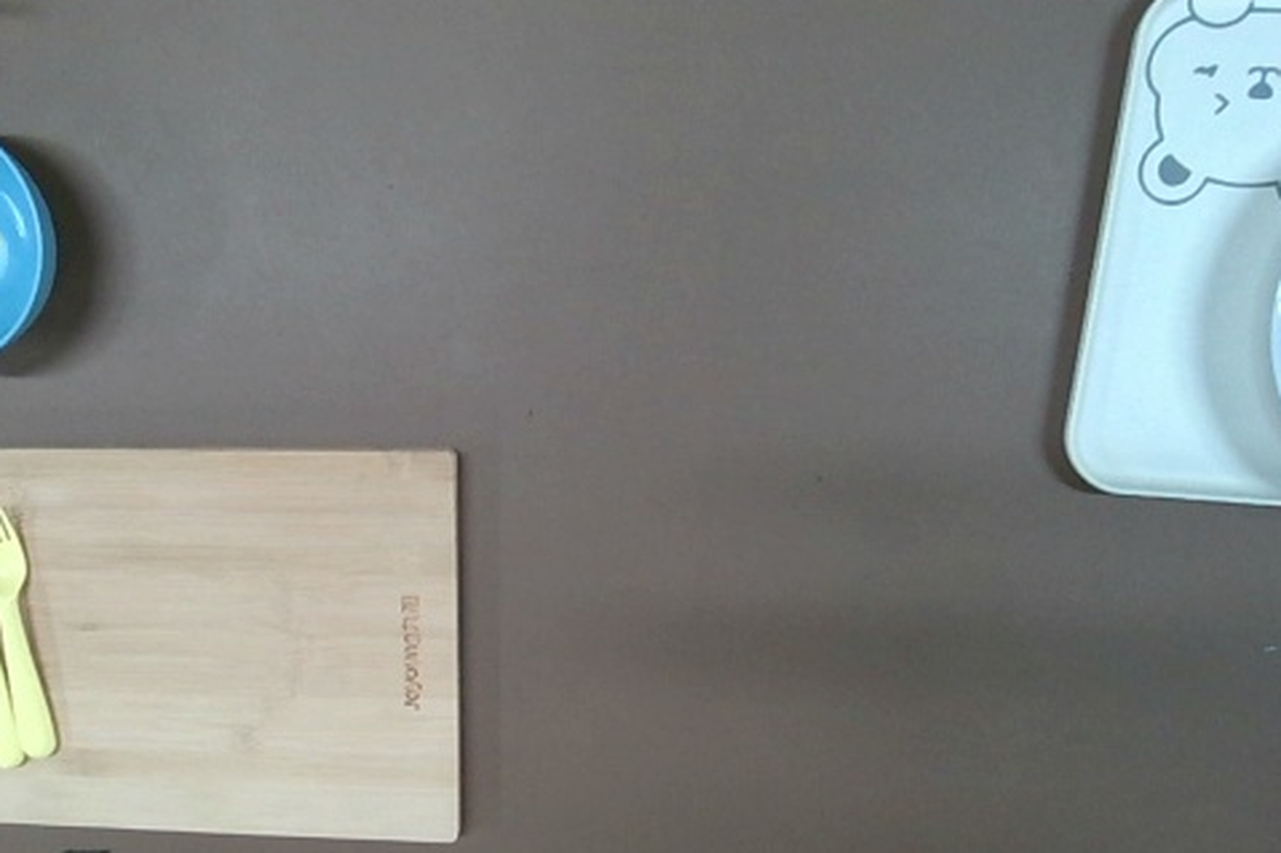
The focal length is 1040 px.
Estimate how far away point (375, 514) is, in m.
0.594
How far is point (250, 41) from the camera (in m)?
0.562
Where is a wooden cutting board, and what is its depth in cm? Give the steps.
Pixel: (244, 611)
Edges: (181, 453), (181, 830)
Apparent size = 830 − 453 = 377 px
Physical size ≈ 23.6 cm
Depth = focal length × physical size ÷ apparent size = 1040 × 23.6 ÷ 377 = 65.1 cm
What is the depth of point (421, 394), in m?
0.591
